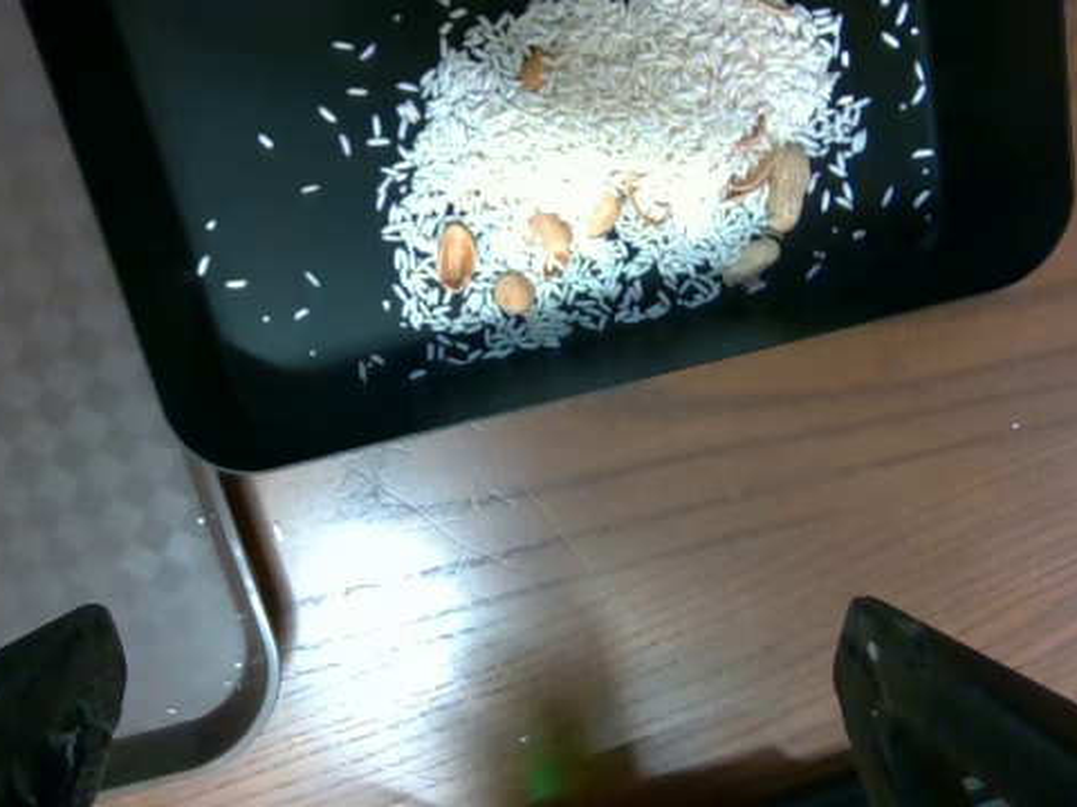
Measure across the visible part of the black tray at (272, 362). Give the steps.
Actual size ~ 27.7 cm
Edge pixels: (104, 236), (1060, 236)
Size in the image = 1060 - 104 = 956 px
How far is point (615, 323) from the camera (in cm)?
25.0
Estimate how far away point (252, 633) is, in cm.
27.0
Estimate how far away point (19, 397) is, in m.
0.249
